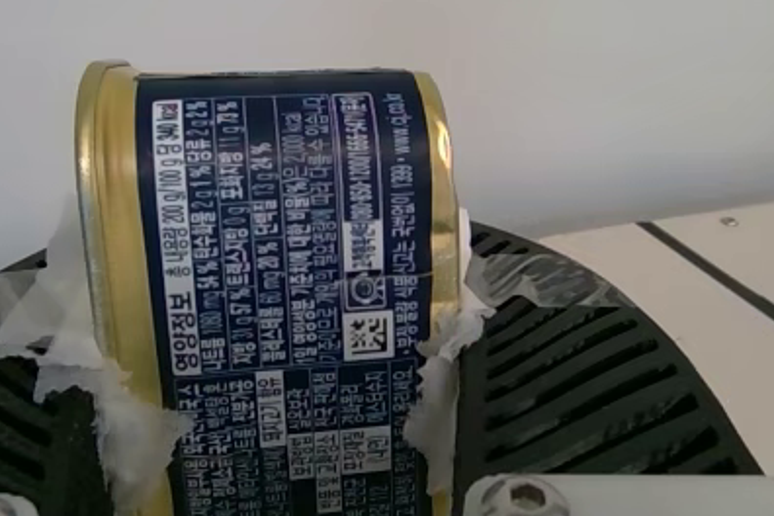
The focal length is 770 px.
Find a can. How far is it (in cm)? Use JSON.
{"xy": [270, 225], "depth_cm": 9.7}
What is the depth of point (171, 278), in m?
0.10
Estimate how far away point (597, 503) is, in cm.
6.8
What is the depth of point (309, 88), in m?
0.10
